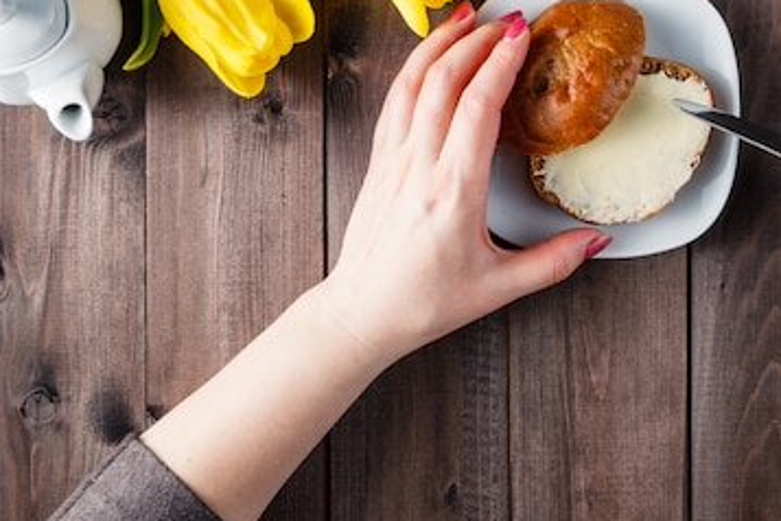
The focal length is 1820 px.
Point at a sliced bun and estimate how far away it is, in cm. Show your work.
Location: (631, 152)
Opposite edges: (565, 211), (707, 84)
Apparent span = √((707 - 565)² + (211 - 84)²) = 191 px
True span ≈ 10.0 cm
Distance = focal length · true span / apparent span = 1820 · 10.0 / 191 = 95.3 cm
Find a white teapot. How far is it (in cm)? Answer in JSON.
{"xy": [29, 14], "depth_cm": 91.9}
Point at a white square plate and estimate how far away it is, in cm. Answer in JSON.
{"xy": [668, 40], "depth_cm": 98.1}
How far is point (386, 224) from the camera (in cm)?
92.9
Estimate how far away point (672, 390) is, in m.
1.000
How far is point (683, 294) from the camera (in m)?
1.000
